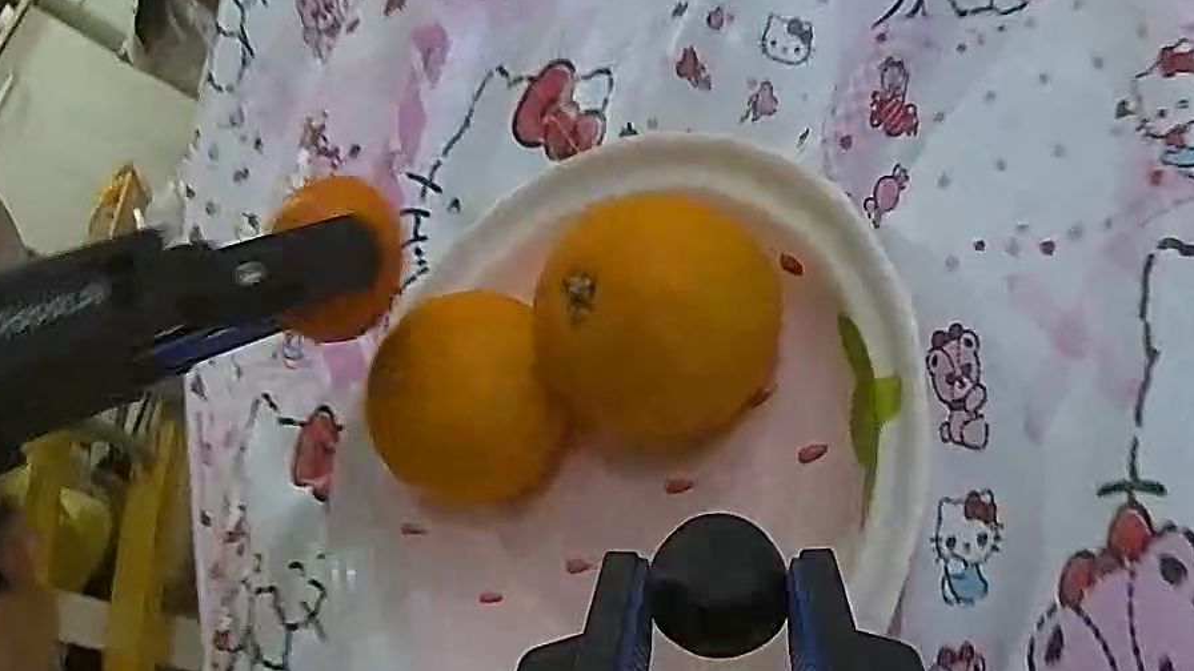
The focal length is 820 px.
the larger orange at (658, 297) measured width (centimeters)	6
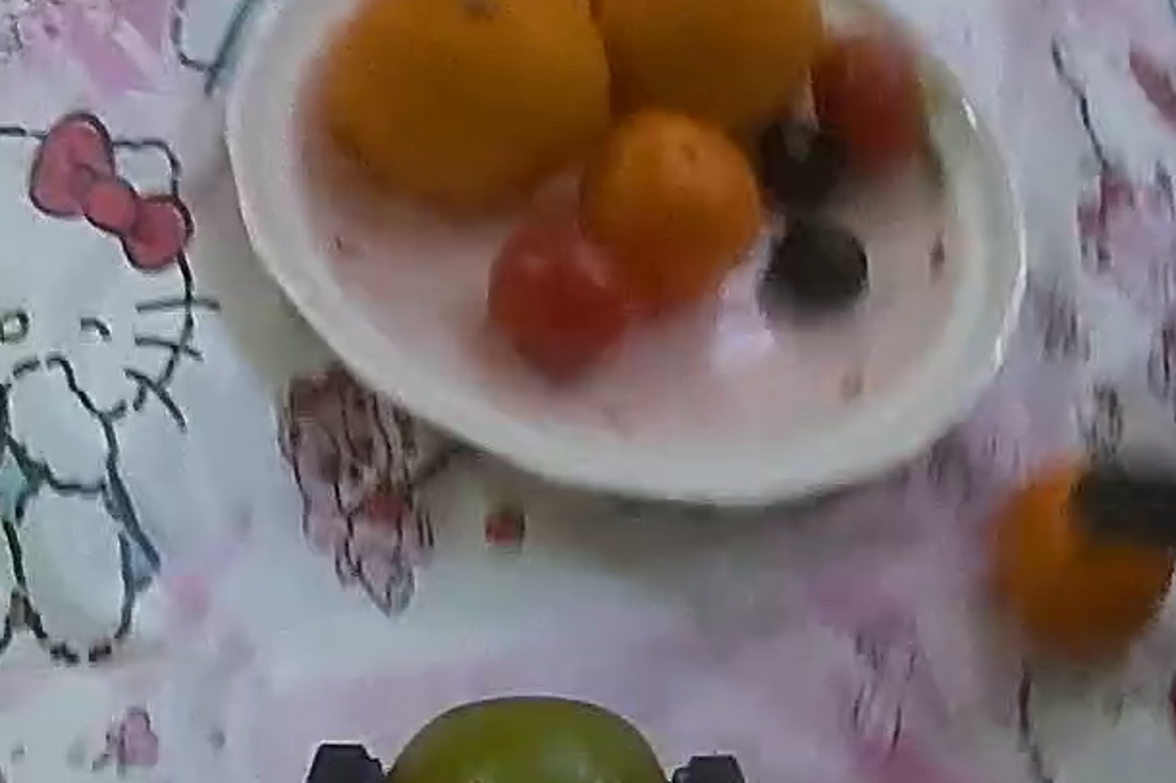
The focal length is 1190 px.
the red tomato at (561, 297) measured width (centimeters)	3
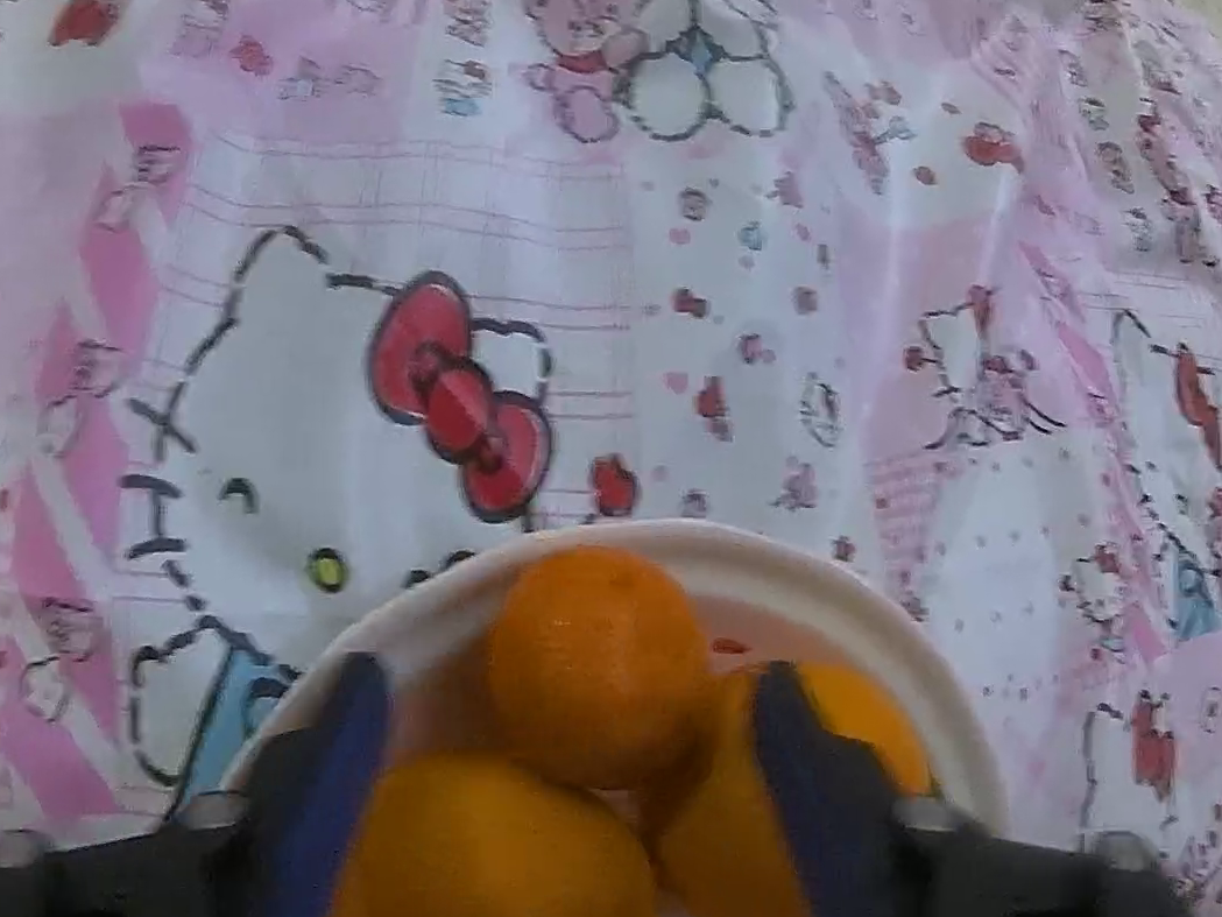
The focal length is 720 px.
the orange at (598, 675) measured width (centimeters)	4
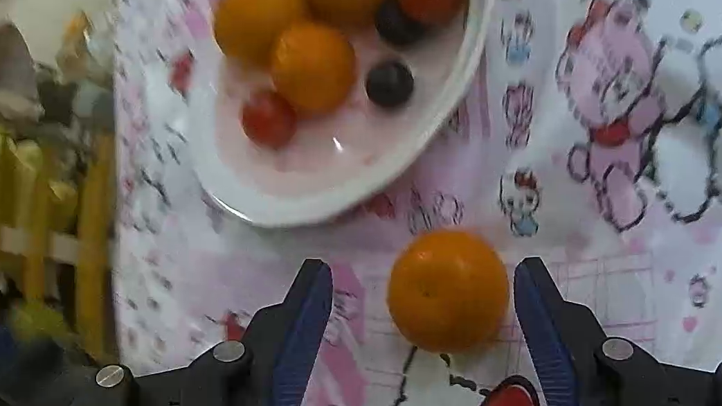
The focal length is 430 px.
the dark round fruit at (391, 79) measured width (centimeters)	2
